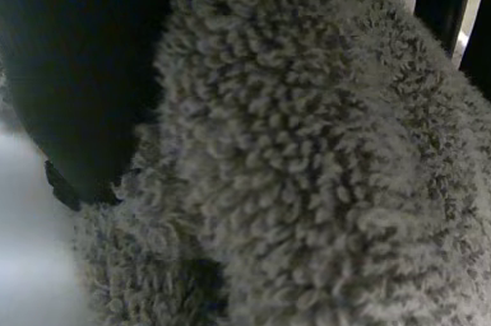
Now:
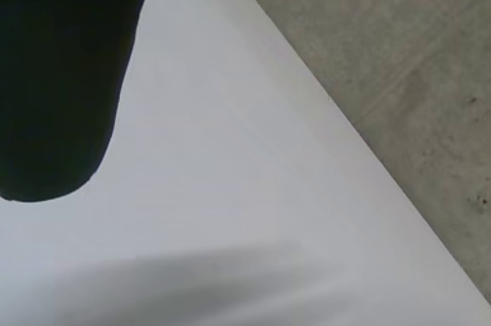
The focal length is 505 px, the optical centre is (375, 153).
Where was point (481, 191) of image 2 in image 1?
out of view
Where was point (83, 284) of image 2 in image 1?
out of view
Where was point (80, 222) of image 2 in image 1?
out of view
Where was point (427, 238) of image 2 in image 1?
out of view
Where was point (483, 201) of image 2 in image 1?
out of view
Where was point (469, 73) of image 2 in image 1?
out of view
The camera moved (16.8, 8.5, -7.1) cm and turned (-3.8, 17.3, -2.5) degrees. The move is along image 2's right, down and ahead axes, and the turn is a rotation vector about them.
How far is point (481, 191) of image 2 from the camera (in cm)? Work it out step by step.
In image 1: out of view, so can't triangulate
Depth ≈ 65.6 cm
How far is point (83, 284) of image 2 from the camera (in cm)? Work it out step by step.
In image 1: out of view, so can't triangulate
Depth ≈ 20.3 cm
